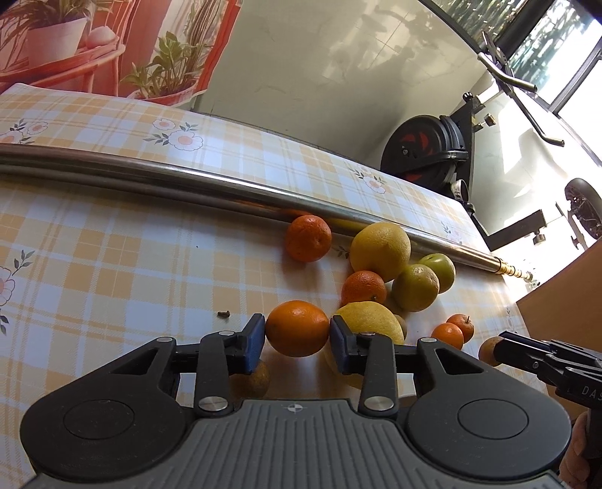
how far away is the point at (x=64, y=150) from the camera in this shot
Round it. Answer: Approximately 0.16 meters.
I need the actual distance from the point at (x=274, y=242) to the point at (x=64, y=150), not the on-screen one. Round it. Answer: 0.20 meters or so.
Can you estimate how far the point at (x=226, y=240) is from the point at (x=379, y=297)? Round it. Answer: My estimate is 0.13 meters.
Is the point at (x=70, y=342) more distant from the camera than 0.063 meters? Answer: Yes
What's the z-distance of the point at (x=274, y=242) from the camera? Round it. Answer: I'd estimate 0.24 meters.
Quick sanity check: the point at (x=76, y=141) more than 0.12 meters out from the camera? Answer: Yes
